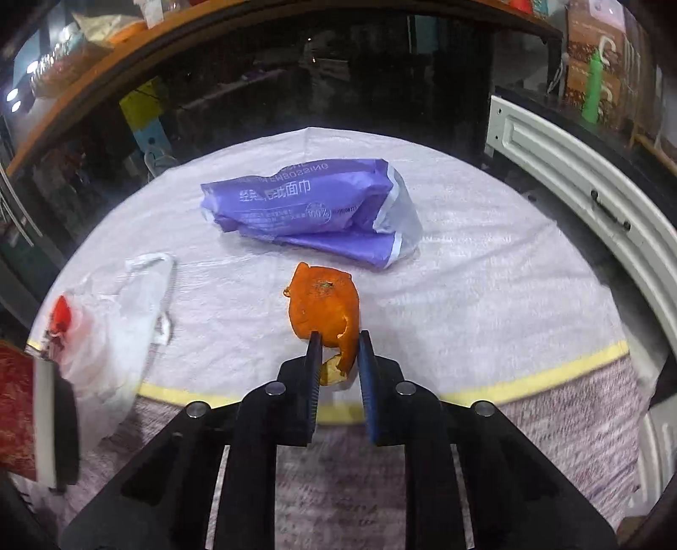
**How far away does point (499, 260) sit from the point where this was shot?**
About 160 mm

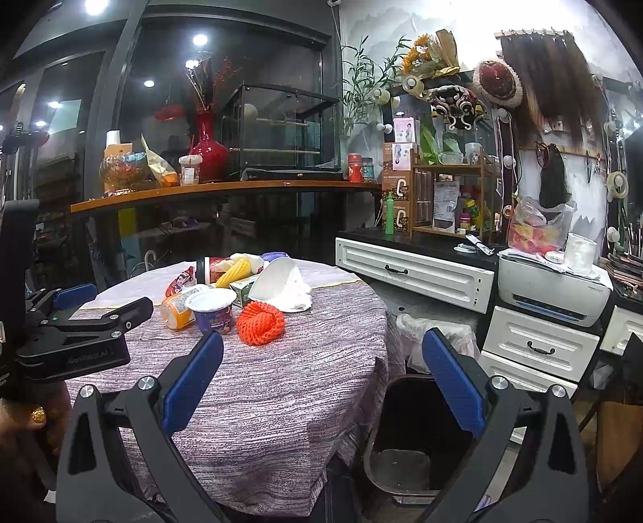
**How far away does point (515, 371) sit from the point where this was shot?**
About 589 mm

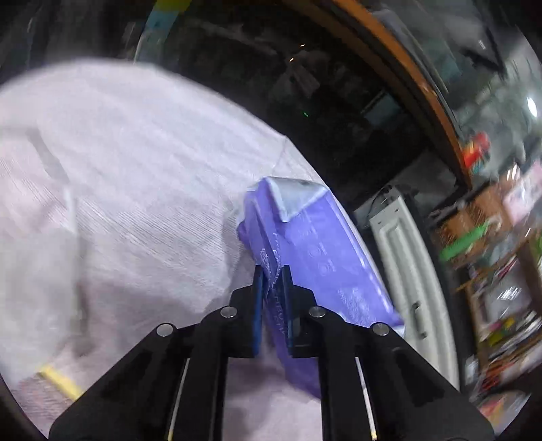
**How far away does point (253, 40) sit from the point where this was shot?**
About 1112 mm

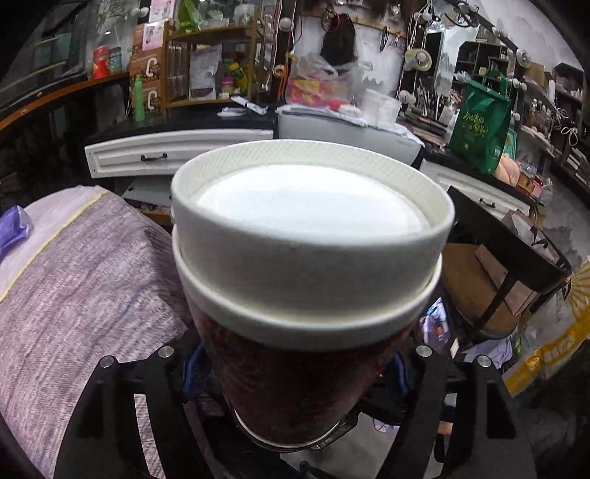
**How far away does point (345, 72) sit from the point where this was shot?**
About 587 mm

